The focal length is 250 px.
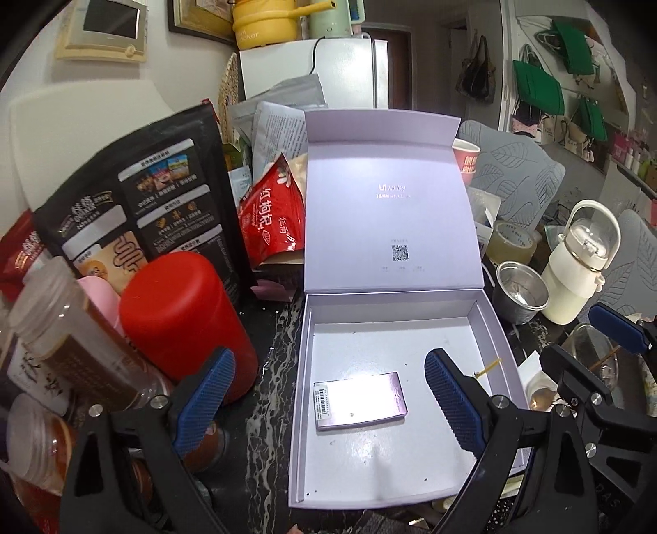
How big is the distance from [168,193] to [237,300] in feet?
0.556

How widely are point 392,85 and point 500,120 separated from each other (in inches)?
88.16

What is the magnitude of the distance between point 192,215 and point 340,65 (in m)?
0.775

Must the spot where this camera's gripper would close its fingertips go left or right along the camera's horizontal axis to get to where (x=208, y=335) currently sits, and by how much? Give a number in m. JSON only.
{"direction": "left", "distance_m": 0.095}

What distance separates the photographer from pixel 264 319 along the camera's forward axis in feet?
1.101

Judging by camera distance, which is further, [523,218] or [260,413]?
[523,218]

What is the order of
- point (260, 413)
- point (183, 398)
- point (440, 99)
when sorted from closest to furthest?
1. point (183, 398)
2. point (260, 413)
3. point (440, 99)

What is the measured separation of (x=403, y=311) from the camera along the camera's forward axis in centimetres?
29.9

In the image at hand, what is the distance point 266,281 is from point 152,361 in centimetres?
19.3

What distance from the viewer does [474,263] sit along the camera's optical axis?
27.9 centimetres

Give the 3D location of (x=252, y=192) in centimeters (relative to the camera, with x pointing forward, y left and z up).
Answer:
(37.1, 11.9, 13.5)

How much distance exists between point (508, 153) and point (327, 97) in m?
0.605

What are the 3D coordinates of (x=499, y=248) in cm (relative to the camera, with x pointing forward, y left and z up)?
(36.9, -30.5, 5.3)

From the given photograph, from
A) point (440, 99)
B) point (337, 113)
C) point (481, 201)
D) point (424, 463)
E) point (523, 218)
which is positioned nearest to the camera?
point (424, 463)

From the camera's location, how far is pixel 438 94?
7.037 ft

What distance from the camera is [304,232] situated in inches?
11.91

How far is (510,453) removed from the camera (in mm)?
42

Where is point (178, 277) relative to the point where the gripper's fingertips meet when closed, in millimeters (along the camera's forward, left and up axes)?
(46, 119, 35)

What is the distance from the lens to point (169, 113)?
0.342 m

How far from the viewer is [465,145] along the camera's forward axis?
1.199 feet

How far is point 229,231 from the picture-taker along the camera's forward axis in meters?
0.275

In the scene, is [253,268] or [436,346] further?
[253,268]

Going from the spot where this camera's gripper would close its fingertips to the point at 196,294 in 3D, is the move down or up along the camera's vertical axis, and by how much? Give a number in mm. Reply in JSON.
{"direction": "up", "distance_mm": 23}

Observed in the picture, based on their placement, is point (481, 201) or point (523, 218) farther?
point (523, 218)

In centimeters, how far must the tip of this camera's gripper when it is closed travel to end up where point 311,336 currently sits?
16.0

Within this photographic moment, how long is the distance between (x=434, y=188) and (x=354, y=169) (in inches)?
4.33

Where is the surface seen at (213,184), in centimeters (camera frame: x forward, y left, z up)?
(23.5, 12.1, 9.9)
